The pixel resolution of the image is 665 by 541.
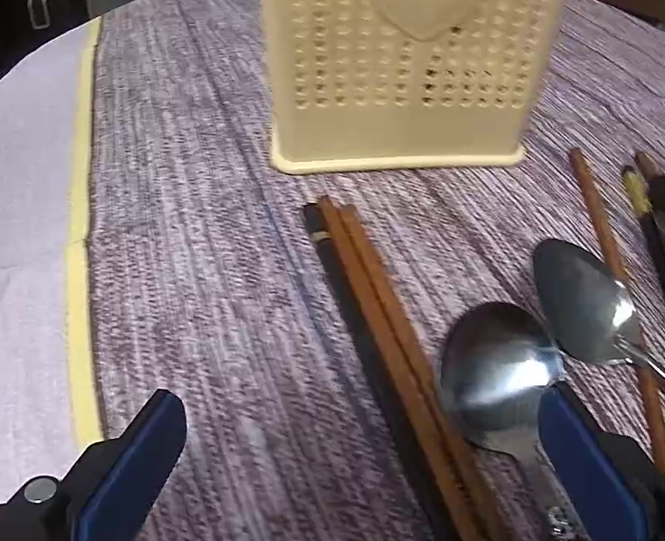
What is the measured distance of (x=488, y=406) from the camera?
0.437 feet

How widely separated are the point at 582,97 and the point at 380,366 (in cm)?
25.8

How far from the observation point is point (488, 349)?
0.458 feet

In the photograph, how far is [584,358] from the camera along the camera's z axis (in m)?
0.156

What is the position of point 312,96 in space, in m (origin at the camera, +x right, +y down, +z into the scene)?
(-0.010, -0.077, 0.201)

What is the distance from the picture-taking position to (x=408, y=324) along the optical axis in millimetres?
170

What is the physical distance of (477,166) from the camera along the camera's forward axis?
9.20 inches

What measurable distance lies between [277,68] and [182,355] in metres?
0.122

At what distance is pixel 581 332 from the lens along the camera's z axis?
0.156m

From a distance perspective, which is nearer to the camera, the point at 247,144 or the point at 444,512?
the point at 444,512

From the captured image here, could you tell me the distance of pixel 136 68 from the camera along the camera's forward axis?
0.318m

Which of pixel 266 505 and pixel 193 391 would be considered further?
pixel 193 391

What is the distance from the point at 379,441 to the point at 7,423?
0.138 metres

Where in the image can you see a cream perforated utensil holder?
(411, 15)

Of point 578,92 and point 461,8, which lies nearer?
point 461,8

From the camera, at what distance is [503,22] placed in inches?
6.85

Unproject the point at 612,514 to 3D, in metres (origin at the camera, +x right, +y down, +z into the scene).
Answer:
(0.049, 0.044, 0.067)

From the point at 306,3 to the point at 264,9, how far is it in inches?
0.69
